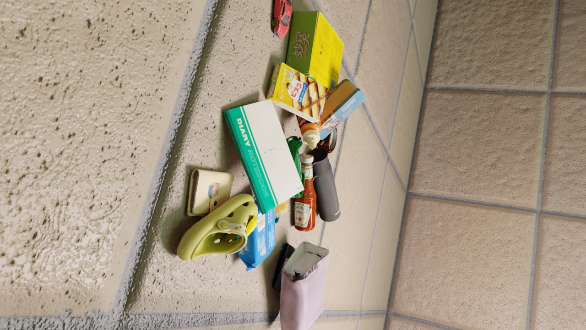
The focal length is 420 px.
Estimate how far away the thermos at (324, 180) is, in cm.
123.3
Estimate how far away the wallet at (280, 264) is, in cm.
111.4
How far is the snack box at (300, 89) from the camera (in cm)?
95.6
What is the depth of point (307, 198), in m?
1.083
